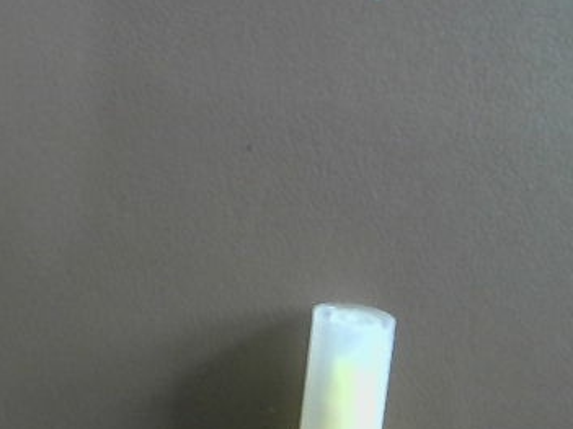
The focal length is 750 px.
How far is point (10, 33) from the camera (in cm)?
14.4
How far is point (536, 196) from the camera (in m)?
0.150
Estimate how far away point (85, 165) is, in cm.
14.7
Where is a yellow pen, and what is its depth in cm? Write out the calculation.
Position in the image: (350, 346)
Edge pixels: (302, 414), (383, 424)
Apparent size = sqrt((383 - 302)**2 + (424 - 414)**2) = 82 px
Physical size ~ 1.6 cm
Distance = focal length * physical size / apparent size = 750 * 1.6 / 82 = 14.6 cm
